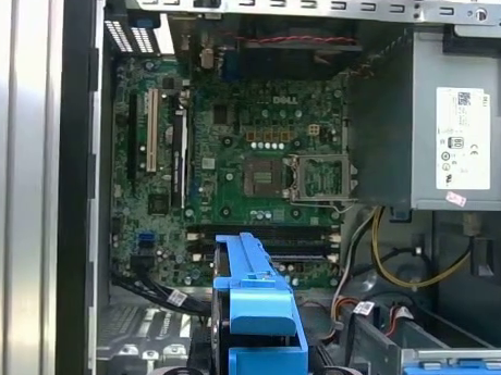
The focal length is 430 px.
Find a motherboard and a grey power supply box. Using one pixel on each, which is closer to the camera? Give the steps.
Motherboard: at (219, 157), depth ≈ 46.1 cm
Grey power supply box: at (432, 149), depth ≈ 32.7 cm
Comparison: 32.7 < 46.1
Closer: grey power supply box
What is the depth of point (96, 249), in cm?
30.3
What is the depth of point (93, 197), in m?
0.30
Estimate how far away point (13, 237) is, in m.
0.47
